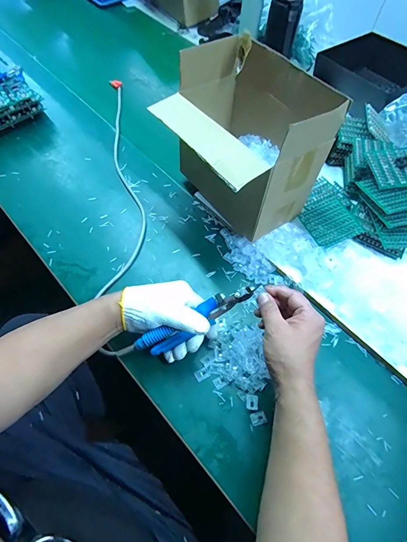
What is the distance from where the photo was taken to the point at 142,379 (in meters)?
0.496

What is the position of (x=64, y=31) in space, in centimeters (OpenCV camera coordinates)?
(-49.6, -85.6, 121.4)

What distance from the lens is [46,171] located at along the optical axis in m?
0.702

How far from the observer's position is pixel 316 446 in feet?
1.243

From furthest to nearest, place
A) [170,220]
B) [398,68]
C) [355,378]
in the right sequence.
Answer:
1. [398,68]
2. [170,220]
3. [355,378]

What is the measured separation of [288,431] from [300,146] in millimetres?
370

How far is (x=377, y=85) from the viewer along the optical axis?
0.930 metres

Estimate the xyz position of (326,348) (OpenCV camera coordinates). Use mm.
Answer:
(192, 121, 533)

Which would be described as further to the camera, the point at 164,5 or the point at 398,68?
the point at 164,5

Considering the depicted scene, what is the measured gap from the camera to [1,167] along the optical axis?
694 millimetres

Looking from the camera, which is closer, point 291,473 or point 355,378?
point 291,473

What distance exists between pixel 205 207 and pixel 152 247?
5.30 inches

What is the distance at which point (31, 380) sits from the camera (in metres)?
0.411

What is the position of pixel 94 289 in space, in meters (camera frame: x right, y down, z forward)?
(-0.184, 0.031, 0.575)

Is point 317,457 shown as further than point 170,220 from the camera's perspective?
No

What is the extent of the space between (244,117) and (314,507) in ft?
2.009

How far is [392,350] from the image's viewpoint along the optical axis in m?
0.510

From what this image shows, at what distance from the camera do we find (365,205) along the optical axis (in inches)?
24.33

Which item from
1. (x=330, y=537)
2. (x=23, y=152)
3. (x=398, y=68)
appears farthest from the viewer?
(x=398, y=68)

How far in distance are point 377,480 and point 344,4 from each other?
110.7cm

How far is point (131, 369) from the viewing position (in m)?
0.496

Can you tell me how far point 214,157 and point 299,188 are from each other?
6.21 inches

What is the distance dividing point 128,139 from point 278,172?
430 millimetres
